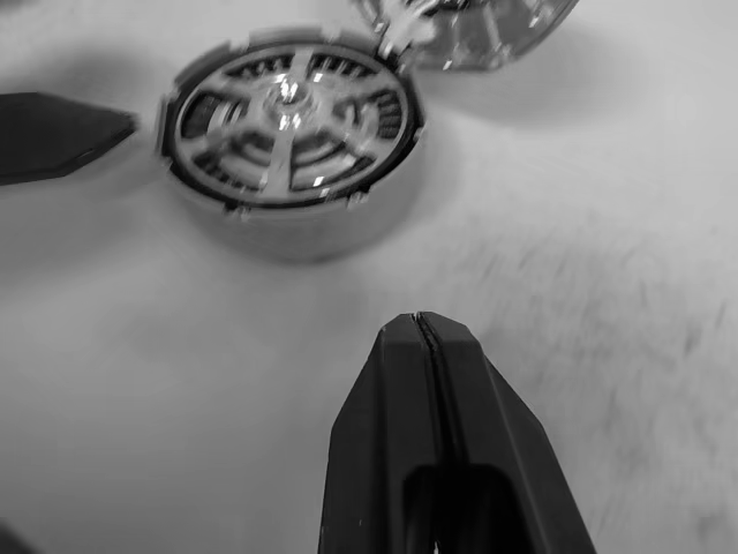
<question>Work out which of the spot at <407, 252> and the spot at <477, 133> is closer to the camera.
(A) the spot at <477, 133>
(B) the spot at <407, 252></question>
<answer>B</answer>
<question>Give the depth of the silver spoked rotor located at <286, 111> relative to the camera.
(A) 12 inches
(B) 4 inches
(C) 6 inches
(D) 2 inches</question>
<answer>C</answer>
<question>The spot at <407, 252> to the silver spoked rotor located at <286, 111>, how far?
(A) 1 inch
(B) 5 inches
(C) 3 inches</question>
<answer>C</answer>
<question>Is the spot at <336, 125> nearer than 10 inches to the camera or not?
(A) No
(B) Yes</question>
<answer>B</answer>
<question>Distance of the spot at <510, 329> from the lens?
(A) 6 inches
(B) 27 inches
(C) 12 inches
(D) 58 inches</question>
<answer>A</answer>
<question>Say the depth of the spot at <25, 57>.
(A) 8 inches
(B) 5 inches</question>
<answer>A</answer>
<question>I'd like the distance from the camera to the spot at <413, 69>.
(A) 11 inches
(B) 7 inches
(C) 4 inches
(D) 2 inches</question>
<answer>B</answer>
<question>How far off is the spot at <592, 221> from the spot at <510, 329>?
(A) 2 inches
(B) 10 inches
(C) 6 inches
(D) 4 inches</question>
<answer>A</answer>
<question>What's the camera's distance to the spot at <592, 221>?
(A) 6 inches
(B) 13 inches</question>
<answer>A</answer>
